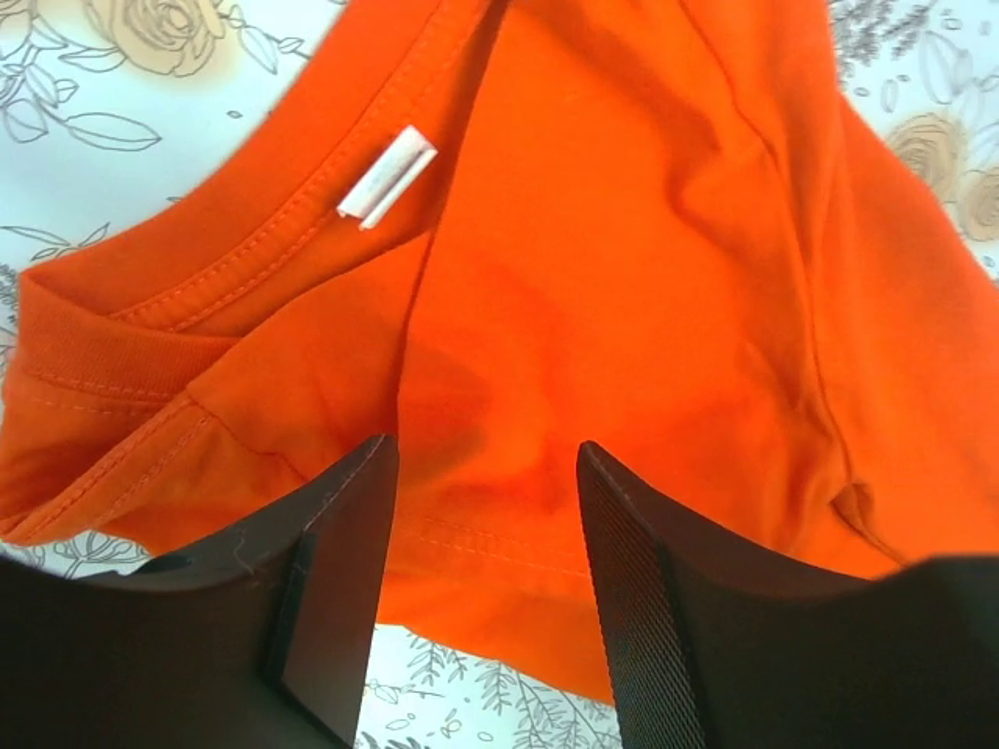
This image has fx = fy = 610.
Straight-line range from the fingertips to the white label located at <411, 152>: 79 millimetres.
The forward distance from the fingertips along the tool axis to the orange-red t-shirt located at <661, 256> is 68 millimetres.
From the hand's current position, the orange-red t-shirt located at <661, 256> is to the right.
